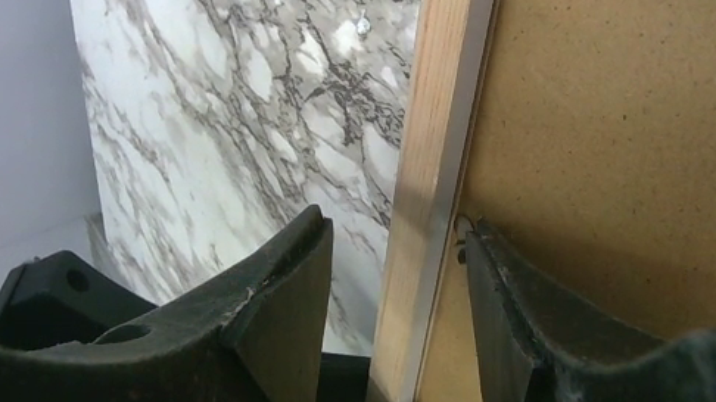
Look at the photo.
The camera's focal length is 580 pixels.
What's the straight-line gap from fingertip to the backing board located at (651, 165)? Reply in plain English.
About 66 mm straight-line.
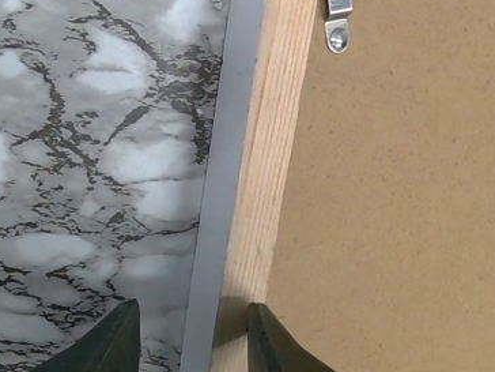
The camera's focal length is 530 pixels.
What's the straight-line gap from fingertip to the rail located at (274, 160)? Reply in plain English.
About 48 mm straight-line.
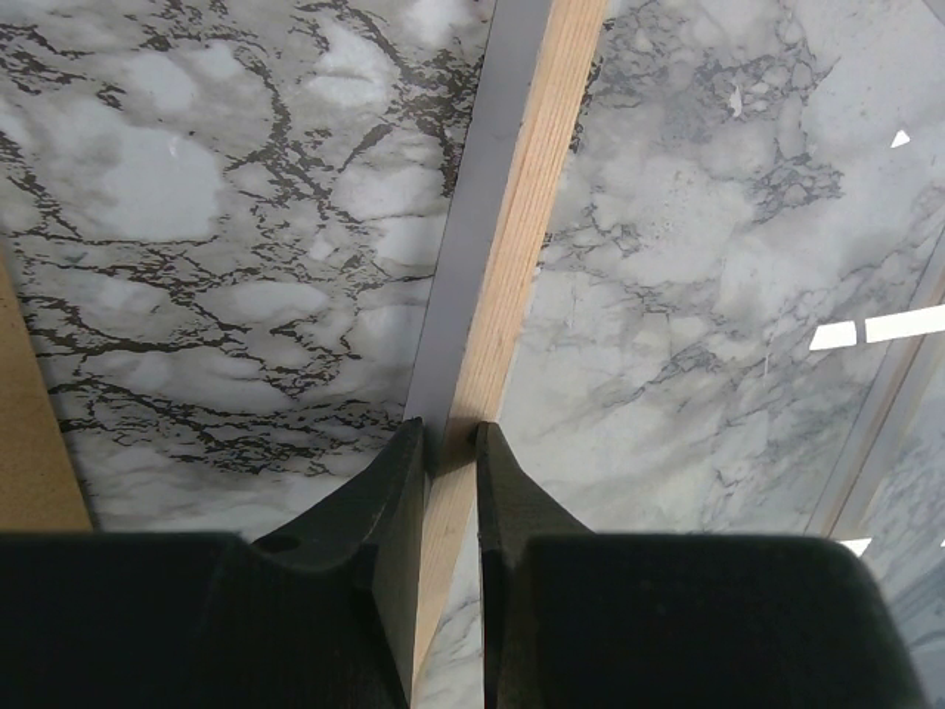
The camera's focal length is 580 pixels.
What's the straight-line gap from fingertip to the wooden rail located at (517, 253)? Reply in plain English.
About 49 mm straight-line.
